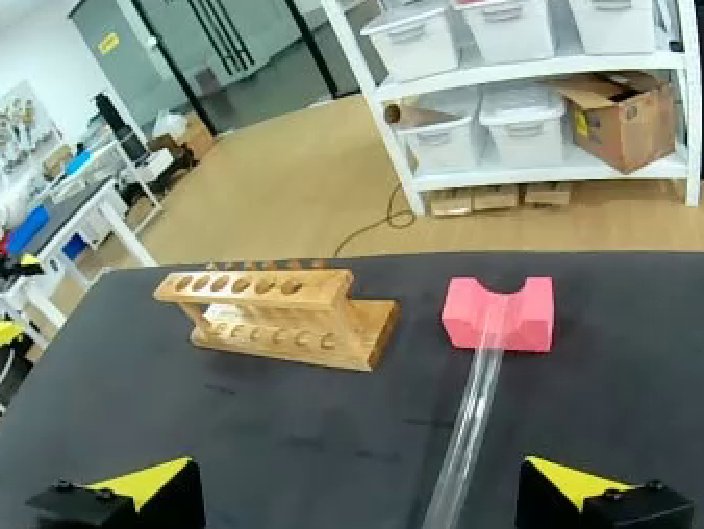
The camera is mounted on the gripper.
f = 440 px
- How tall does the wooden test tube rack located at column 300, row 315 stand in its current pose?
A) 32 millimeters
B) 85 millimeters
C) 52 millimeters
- B
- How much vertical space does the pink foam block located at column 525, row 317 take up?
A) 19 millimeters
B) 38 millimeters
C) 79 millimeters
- B
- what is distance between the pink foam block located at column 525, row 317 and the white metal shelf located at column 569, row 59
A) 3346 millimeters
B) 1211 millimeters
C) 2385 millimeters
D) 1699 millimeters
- B
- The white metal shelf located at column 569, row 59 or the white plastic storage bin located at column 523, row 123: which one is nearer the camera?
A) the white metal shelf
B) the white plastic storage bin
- A
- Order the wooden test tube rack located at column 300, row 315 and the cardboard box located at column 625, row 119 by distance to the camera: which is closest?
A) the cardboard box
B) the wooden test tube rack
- B
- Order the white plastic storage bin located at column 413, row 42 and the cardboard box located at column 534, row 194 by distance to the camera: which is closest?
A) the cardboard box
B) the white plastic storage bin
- B
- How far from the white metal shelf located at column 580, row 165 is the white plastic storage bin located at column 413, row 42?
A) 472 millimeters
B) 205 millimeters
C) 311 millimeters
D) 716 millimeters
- D
